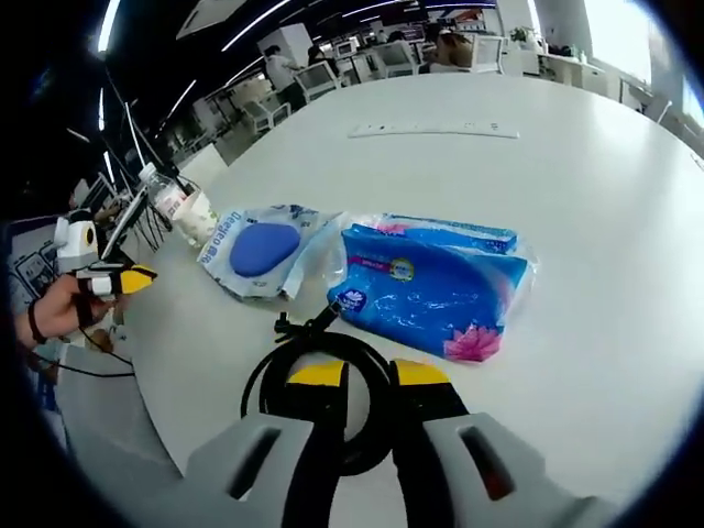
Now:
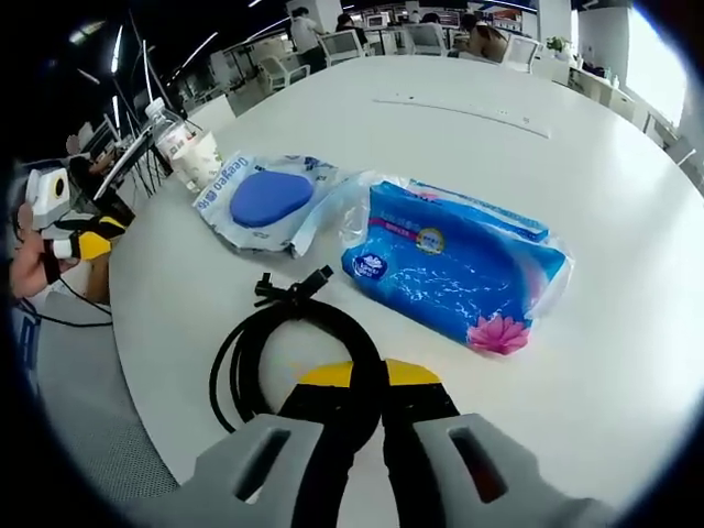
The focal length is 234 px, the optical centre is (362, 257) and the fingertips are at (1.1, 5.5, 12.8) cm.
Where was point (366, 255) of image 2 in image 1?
[348, 291]
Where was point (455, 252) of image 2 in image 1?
[425, 276]
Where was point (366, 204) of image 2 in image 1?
[342, 246]
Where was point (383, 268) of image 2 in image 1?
[363, 300]
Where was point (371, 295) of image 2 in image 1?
[357, 324]
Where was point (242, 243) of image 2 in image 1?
[245, 292]
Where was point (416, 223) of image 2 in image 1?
[387, 256]
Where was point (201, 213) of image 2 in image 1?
[206, 268]
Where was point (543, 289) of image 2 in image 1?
[511, 295]
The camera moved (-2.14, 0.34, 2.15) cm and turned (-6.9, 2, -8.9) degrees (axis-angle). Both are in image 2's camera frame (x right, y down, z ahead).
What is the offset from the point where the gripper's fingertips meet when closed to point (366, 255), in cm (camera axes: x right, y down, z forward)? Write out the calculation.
Match in image 1: (348, 291)
Lens distortion: small
Without the rotation = (348, 291) rotated by (6.9, -2, 8.9) degrees = (337, 260)
Shift in x = 337 - 366 = -29 px
Pixels from centre = 337 - 362 = -25 px
Depth = (focal length * move right - pixels from centre * move ahead) / shift = (234 * (-2.14) - (-25) * 2.15) / (-29) = (-500.76 - (-53.75)) / (-29) = -447.01 / (-29) = 15.4 cm
Right of the camera = (x - centre x) * depth / focal length = (366 - 362) * 15.4 / 234 = 0.3 cm
Down from the camera = (y - centre y) * depth / focal length = (255 - 257) * 15.4 / 234 = -0.1 cm
Offset = (right, down, depth) - fingertips = (0.3, -0.1, 15.4) - (1.1, 5.5, 12.8) = (-0.8, -5.6, 2.6) cm
Would the fingertips close on that exact spot? no
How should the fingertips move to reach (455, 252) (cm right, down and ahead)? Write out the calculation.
Match in image 1: (425, 276)
Lens distortion: too large to triangulate
Depth by eye: about 13.8 cm
Right of the camera: about 5.9 cm
Down from the camera: about -0.3 cm
Offset = (right, down, depth) - fingertips = (5.9, -0.3, 13.8) - (1.1, 5.5, 12.8) = (4.8, -5.8, 1.0) cm
Would the fingertips close on that exact spot? no
